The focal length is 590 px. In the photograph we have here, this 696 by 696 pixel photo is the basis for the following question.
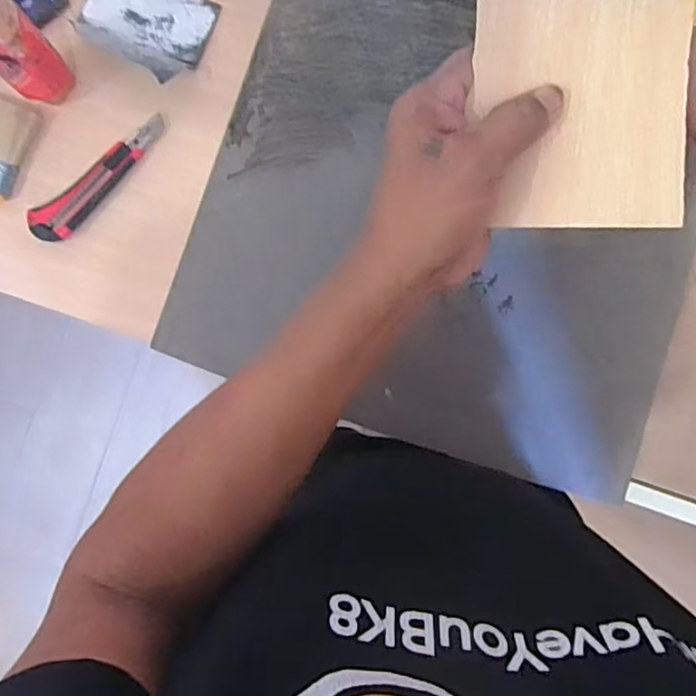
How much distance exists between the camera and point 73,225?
583 mm

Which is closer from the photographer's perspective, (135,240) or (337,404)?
(337,404)

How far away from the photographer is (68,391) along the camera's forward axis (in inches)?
55.73

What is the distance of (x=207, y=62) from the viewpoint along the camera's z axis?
600 millimetres

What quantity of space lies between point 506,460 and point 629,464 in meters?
0.159

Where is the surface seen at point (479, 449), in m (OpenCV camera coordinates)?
(0.117, 0.089, 0.546)

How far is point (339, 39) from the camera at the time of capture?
555mm

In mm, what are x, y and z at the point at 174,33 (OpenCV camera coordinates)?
(-185, -335, 595)

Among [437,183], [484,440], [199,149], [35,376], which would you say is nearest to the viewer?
[437,183]

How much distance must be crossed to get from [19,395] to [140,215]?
105.9 centimetres

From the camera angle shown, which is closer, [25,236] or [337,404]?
[337,404]

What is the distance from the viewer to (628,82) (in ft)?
0.995

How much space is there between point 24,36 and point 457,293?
44.3 centimetres

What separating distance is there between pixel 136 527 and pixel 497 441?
1.108ft

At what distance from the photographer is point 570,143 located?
1.019 ft

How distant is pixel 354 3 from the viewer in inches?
21.87

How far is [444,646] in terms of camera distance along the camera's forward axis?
255mm

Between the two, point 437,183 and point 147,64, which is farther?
point 147,64

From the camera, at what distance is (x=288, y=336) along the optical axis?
1.025 ft

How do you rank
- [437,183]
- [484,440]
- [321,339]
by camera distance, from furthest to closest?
[484,440] > [321,339] > [437,183]

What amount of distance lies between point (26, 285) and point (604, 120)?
1.751 ft

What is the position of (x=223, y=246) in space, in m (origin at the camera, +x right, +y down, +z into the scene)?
(-0.124, -0.101, 0.568)

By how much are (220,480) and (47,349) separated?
4.168 ft
